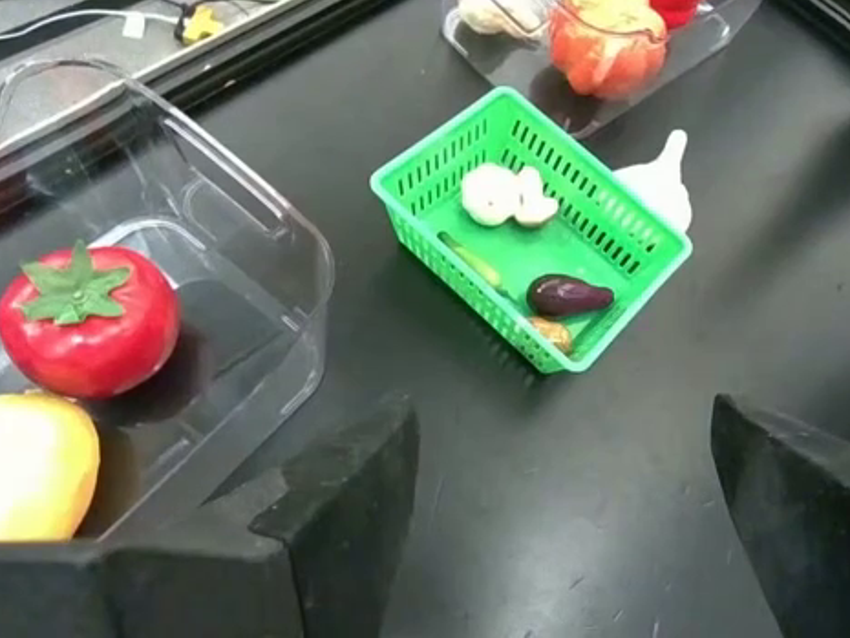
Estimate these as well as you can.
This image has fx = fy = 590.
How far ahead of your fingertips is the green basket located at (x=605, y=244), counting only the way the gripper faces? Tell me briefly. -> Estimated 276 millimeters.
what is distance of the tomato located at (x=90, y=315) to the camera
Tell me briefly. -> Roughly 250 millimeters.
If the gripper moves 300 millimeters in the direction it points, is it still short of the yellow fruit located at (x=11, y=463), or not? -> No
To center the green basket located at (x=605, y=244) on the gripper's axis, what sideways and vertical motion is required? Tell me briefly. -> Shift 47 millimeters right and 31 millimeters down.
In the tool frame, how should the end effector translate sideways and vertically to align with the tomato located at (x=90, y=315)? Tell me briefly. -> Move 192 millimeters left and 30 millimeters down.
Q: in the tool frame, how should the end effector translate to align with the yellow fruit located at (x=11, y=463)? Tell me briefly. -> Jog 211 millimeters left and 80 millimeters down.
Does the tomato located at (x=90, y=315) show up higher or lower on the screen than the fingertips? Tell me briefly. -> In the picture, the tomato located at (x=90, y=315) appears higher than the fingertips.
